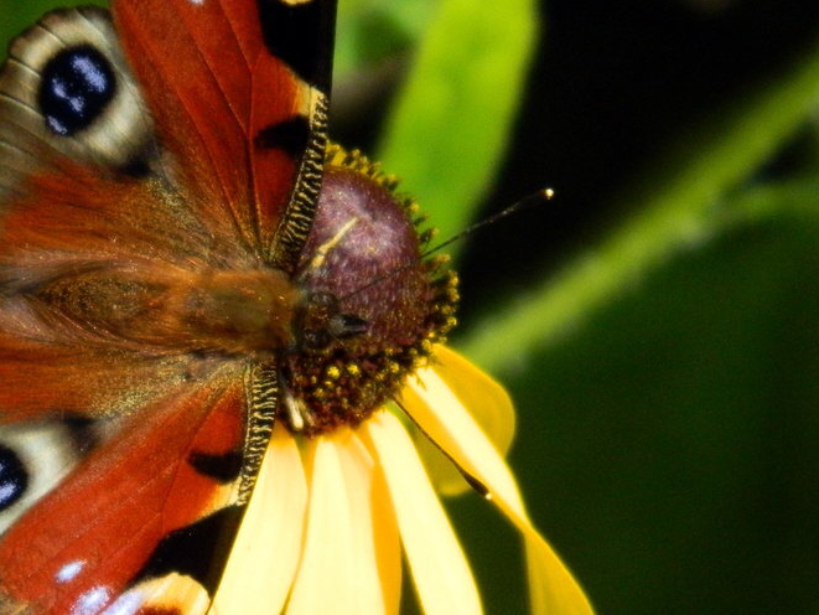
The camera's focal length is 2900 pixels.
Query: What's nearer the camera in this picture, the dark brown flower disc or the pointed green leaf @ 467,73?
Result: The dark brown flower disc.
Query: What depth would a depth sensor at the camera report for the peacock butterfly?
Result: 17.1 centimeters.
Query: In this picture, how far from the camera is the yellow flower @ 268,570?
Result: 16.6 centimeters.
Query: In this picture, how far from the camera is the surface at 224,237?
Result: 17.4 centimeters.
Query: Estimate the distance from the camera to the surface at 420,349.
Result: 17.4 centimeters.
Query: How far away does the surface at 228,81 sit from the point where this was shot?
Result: 16.6 centimeters.
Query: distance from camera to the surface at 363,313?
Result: 17.3 centimeters.
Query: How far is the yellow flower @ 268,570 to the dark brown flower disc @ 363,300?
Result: 1.8 centimeters.
